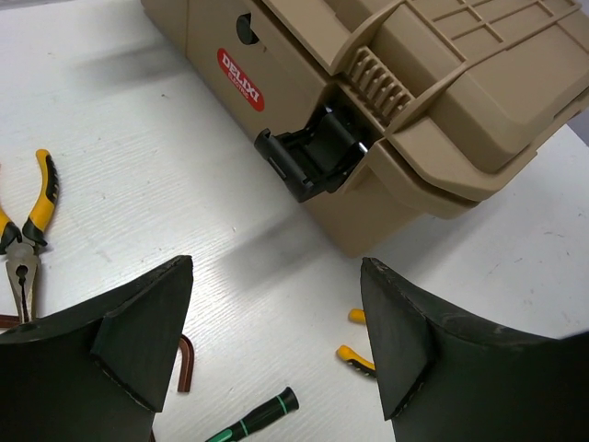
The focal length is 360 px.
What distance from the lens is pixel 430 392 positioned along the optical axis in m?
0.077

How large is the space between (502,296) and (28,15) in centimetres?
63.3

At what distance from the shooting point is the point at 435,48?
0.205 metres

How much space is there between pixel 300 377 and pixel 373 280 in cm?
22.9

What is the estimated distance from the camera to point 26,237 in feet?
0.967

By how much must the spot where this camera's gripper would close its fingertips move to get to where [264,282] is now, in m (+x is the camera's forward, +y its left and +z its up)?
(0.200, 0.017, -0.039)

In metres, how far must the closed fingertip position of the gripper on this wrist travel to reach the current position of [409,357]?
0.073

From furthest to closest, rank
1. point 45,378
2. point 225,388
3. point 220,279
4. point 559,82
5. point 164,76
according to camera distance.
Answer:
point 164,76, point 220,279, point 225,388, point 559,82, point 45,378

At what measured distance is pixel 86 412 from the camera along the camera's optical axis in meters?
0.075

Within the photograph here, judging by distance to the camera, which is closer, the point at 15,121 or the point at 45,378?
the point at 45,378

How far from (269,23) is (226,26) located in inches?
3.58

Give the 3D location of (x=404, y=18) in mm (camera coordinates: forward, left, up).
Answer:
(210, -69, 120)

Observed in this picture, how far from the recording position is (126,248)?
12.87 inches

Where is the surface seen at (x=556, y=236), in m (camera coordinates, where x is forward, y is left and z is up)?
(0.493, -0.371, -0.016)

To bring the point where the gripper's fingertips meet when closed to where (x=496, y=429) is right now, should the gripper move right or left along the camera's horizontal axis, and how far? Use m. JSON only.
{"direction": "right", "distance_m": 0.039}

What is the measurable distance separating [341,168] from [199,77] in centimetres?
26.6

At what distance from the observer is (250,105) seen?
35.9cm

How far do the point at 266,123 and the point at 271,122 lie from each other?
0.042 ft

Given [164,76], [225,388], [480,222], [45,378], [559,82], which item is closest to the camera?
[45,378]

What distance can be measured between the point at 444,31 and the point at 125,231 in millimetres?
297

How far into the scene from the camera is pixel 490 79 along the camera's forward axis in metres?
0.206

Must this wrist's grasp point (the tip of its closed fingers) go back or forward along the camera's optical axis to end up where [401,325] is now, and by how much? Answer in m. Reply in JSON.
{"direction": "back", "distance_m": 0.055}

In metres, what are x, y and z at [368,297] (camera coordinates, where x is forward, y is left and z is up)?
(0.134, -0.030, -0.027)

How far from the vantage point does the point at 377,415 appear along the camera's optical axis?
0.327 meters

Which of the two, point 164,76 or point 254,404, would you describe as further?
point 164,76

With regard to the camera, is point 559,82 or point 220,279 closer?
point 559,82

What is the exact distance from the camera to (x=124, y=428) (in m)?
0.091
